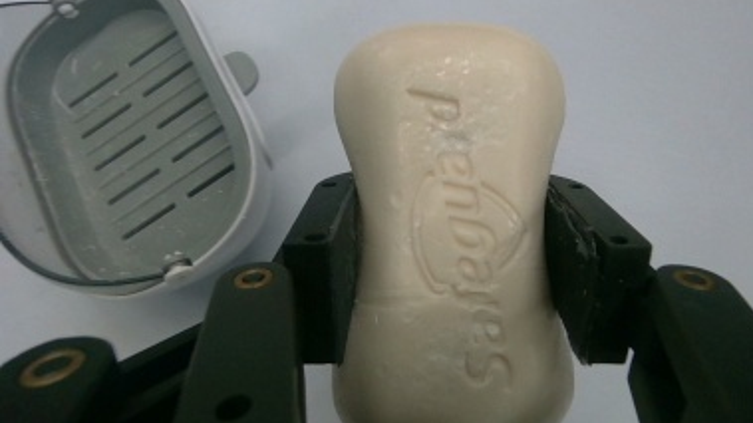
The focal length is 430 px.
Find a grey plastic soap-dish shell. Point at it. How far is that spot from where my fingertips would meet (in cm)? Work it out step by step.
Where the fingertips would meet: pixel (440, 199), depth ≈ 10.8 cm
Grey plastic soap-dish shell: pixel (138, 134), depth ≈ 16.8 cm
Forward = object depth − fingertip depth = 16.8 − 10.8 = 6.0 cm
Right of the fingertips ≈ -11.6 cm
Down from the fingertips ≈ -2.9 cm
Straight-line distance = √(forward² + right² + down²) = √(6.0² + (-11.6)² + (-2.9)²) = 13.4 cm
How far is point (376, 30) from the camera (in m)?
0.229
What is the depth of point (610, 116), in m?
0.223
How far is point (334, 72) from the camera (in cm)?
22.0
